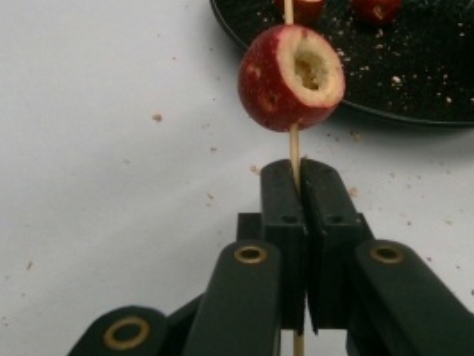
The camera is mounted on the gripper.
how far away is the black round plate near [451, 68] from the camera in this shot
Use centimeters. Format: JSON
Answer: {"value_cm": 23}
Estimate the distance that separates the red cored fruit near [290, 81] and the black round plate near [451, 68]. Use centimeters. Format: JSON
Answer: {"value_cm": 18}
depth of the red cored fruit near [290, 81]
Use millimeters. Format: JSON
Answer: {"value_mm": 86}
